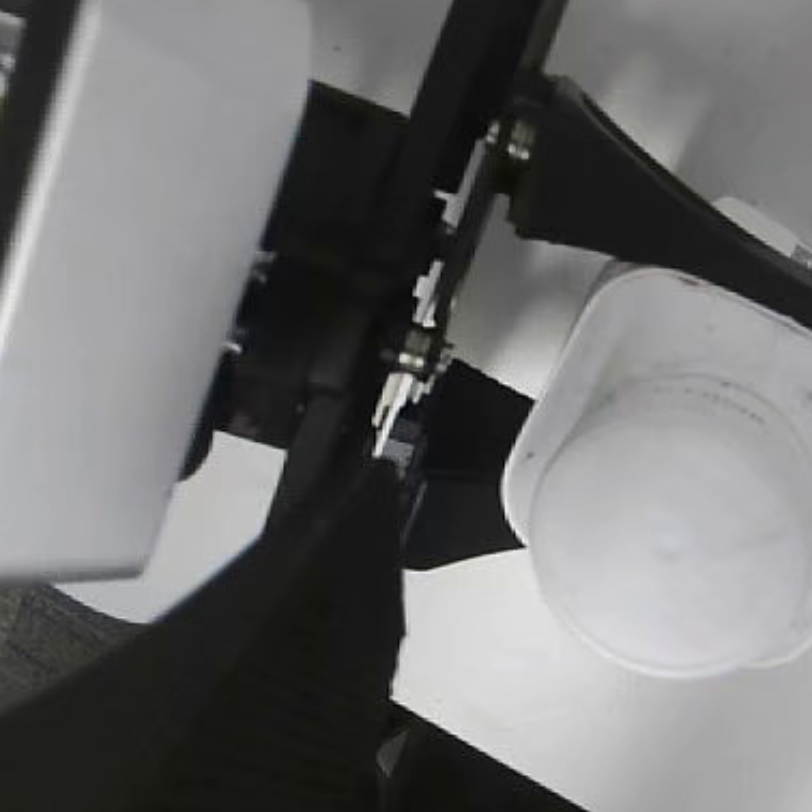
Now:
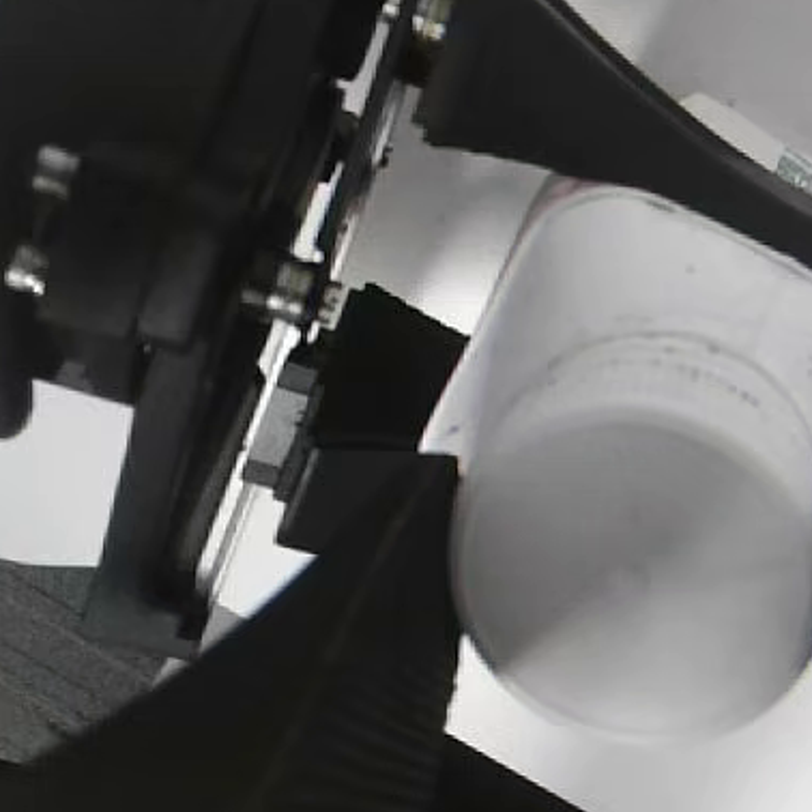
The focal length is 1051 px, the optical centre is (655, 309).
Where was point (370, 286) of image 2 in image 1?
[456, 362]
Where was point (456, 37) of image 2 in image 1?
[538, 157]
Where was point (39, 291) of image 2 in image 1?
[239, 353]
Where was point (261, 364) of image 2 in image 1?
[374, 420]
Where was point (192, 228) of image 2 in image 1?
[352, 303]
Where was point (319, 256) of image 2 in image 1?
[434, 324]
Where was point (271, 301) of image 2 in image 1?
[401, 358]
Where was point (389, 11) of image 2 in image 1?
[490, 141]
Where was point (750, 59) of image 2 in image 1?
[768, 167]
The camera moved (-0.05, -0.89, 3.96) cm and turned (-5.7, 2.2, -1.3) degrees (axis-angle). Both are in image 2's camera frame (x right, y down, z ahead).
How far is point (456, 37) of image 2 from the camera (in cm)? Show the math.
Same point in image 1: (538, 157)
Lens distortion: small
Corrected for the turn = (538, 157) rotated by (5.7, -2.2, 1.3) degrees = (499, 44)
Parallax in x = 499 - 456 = 43 px
Pixels from centre = 499 - 655 = -156 px
Depth = (focal length · move right - pixels from centre · move ahead) / parallax = (1051 · (-0.05) - (-156) · 3.96) / 43 = (-52.55 - (-617.76)) / 43 = 565.21 / 43 = 13.1 cm
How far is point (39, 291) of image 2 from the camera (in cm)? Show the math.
Same point in image 1: (239, 353)
Lens distortion: small
Corrected for the turn = (239, 353) rotated by (5.7, -2.2, 1.3) degrees = (191, 238)
Parallax in x = 191 - 39 = 152 px
Pixels from centre = 191 - 655 = -464 px
Depth = (focal length · move right - pixels from centre · move ahead) / parallax = (1051 · (-0.05) - (-464) · 3.96) / 152 = (-52.55 - (-1837.44)) / 152 = 1784.89 / 152 = 11.7 cm
